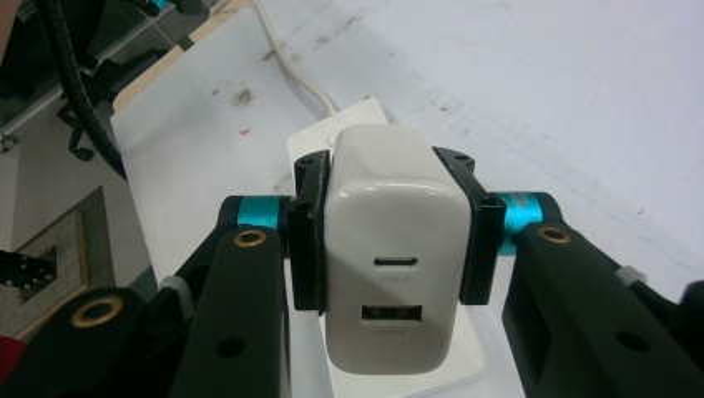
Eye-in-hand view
Query: depth from camera for pixel column 576, row 70
A: 15 cm
B: 27 cm
Result: B
Query: I'm wondering how far pixel column 628, row 150 is from pixel column 488, row 145.
A: 2 cm
B: 9 cm
C: 6 cm
D: 4 cm
Result: B
Query: If I'm looking through this camera, how far away is pixel column 628, row 150?
A: 23 cm
B: 11 cm
C: 5 cm
Result: A
Query: Find the depth of pixel column 402, row 314.
A: 9 cm
B: 17 cm
Result: A
Query: Need depth of pixel column 477, row 65 from the camera.
A: 31 cm
B: 62 cm
Result: A
Query: Pixel column 65, row 219 from pixel column 389, row 264, distance?
A: 195 cm
B: 42 cm
C: 90 cm
Result: A
Query: Is the distance from the camera to pixel column 65, row 219 greater than the distance to pixel column 488, row 145?
A: Yes
B: No
Result: A
Query: From the camera, how far is pixel column 389, row 264?
A: 6 cm
B: 8 cm
Result: B
